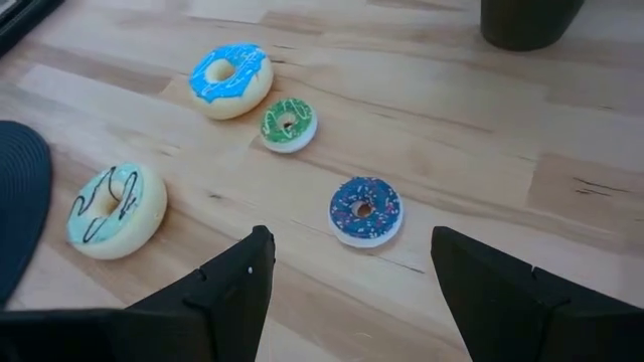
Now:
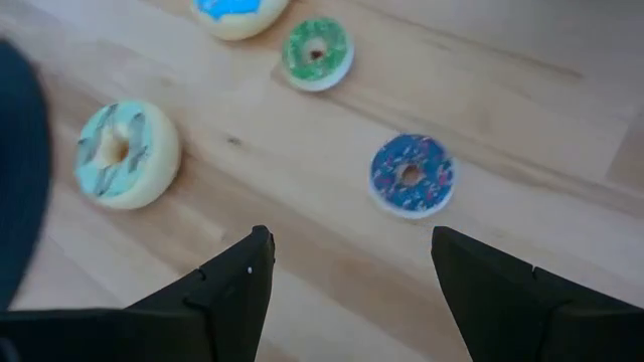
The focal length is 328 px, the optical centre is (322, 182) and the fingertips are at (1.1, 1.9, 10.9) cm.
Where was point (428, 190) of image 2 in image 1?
[377, 219]
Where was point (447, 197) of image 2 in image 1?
[395, 226]
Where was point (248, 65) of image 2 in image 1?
[232, 139]
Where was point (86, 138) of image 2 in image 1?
[82, 195]
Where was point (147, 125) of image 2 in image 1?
[139, 179]
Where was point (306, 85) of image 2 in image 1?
[278, 147]
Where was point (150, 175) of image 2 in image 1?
[136, 223]
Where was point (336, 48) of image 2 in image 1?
[303, 118]
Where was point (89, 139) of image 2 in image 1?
[85, 196]
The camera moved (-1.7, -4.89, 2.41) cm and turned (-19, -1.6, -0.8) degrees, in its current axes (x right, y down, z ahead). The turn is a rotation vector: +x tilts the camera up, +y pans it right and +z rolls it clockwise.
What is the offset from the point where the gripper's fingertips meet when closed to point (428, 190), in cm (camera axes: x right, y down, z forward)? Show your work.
Same point in image 1: (377, 219)
Lens distortion: small
Without the rotation = (377, 219) rotated by (19, 1.6, 0.8) degrees = (388, 110)
Shift in y = 110 - 190 = -80 px
Pixels from centre = 110 - 182 = -72 px
Depth = (focal length · move down - pixels from centre · move ahead) / shift = (328 · (-4.89) - (-72) · 2.41) / (-80) = (-1603.92 - (-173.52)) / (-80) = -1430.4 / (-80) = 17.9 cm
Right of the camera = (x - centre x) · depth / focal length = (428 - 322) · 17.9 / 328 = 5.8 cm
Down from the camera = (y - centre y) · depth / focal length = (190 - 182) · 17.9 / 328 = 0.4 cm
From the fingertips = (right, down, depth) - fingertips = (5.8, 0.4, 17.9) - (1.1, 1.9, 10.9) = (4.7, -1.5, 7.0) cm
Between the fingers? no
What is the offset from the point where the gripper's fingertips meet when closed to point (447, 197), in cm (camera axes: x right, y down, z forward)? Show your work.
Same point in image 1: (395, 226)
Lens distortion: small
Without the rotation = (395, 226) rotated by (19, 1.6, 0.8) degrees = (406, 117)
Shift in y = 117 - 197 = -80 px
Pixels from centre = 117 - 182 = -65 px
Depth = (focal length · move down - pixels from centre · move ahead) / shift = (328 · (-4.89) - (-65) · 2.41) / (-80) = (-1603.92 - (-156.65)) / (-80) = -1447.27 / (-80) = 18.1 cm
Right of the camera = (x - centre x) · depth / focal length = (447 - 322) · 18.1 / 328 = 6.9 cm
Down from the camera = (y - centre y) · depth / focal length = (197 - 182) · 18.1 / 328 = 0.8 cm
From the fingertips = (right, down, depth) - fingertips = (6.9, 0.8, 18.1) - (1.1, 1.9, 10.9) = (5.8, -1.1, 7.2) cm
Between the fingers? no
